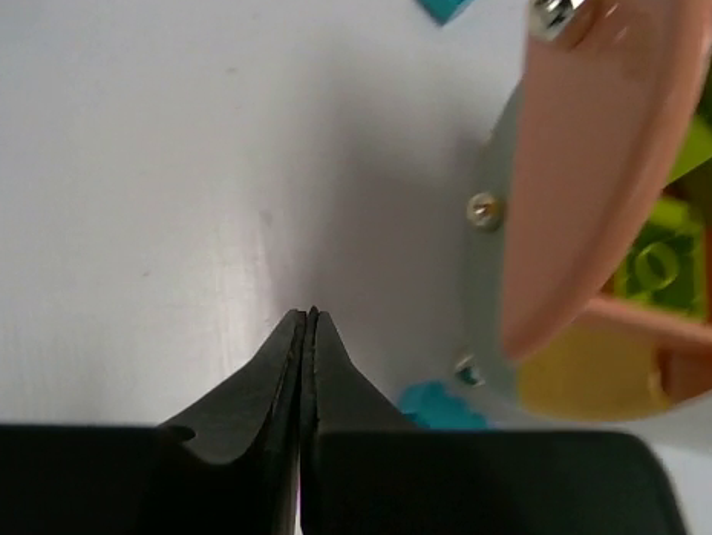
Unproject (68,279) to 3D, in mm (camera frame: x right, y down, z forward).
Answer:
(-155, 7, 316)

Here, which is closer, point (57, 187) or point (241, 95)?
point (57, 187)

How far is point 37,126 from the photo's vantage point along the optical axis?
33.1 cm

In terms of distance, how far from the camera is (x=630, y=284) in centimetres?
18.4

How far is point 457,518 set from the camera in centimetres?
3.1

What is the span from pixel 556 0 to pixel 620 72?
0.04m

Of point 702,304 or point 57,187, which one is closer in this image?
point 702,304

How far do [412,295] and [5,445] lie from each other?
1.160 feet

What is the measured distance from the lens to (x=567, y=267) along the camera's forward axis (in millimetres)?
167

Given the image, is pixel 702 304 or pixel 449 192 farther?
pixel 449 192

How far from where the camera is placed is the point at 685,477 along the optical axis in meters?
0.41

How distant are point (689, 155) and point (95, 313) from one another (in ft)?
0.92

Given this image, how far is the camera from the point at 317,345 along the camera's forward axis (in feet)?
0.39

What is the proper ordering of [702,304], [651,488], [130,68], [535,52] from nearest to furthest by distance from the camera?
[651,488], [702,304], [535,52], [130,68]

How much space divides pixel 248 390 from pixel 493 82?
408 millimetres

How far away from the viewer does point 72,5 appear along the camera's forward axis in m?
0.36

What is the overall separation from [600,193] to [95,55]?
1.029ft

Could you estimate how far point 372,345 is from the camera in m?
0.36

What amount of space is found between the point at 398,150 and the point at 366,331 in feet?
0.41

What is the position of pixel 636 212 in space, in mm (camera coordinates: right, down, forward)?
(71, -14, 154)

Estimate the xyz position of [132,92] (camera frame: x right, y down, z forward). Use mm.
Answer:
(-135, -106, 355)

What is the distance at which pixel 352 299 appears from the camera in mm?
368

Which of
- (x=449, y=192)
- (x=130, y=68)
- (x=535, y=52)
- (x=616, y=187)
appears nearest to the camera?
(x=616, y=187)
